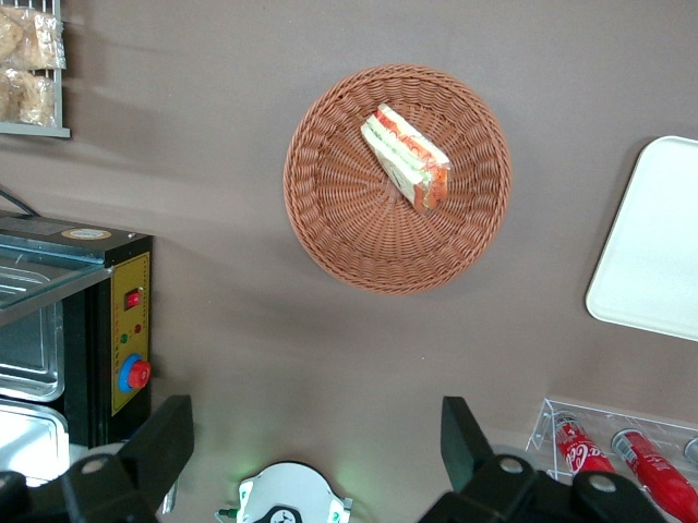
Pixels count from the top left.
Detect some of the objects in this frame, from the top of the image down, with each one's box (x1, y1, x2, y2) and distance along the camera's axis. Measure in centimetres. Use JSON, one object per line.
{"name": "packaged bread", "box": [0, 5, 65, 70], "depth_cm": 55.9}
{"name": "round wicker basket", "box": [284, 64, 512, 294], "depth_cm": 60.5}
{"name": "packaged bread", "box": [5, 70, 56, 126], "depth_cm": 57.3}
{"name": "packaged bread", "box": [361, 104, 450, 212], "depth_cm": 47.9}
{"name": "white tray", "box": [587, 136, 698, 341], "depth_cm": 60.7}
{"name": "black toaster oven", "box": [0, 211, 153, 484], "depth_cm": 53.3}
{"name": "metal tray", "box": [0, 302, 64, 402], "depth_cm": 59.5}
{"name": "clear plastic bin", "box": [526, 399, 698, 488], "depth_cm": 66.7}
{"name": "metal tray", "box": [0, 400, 70, 486], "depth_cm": 61.1}
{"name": "red soda bottle", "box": [555, 411, 615, 474], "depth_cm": 58.1}
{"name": "red soda bottle", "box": [612, 429, 698, 523], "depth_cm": 56.4}

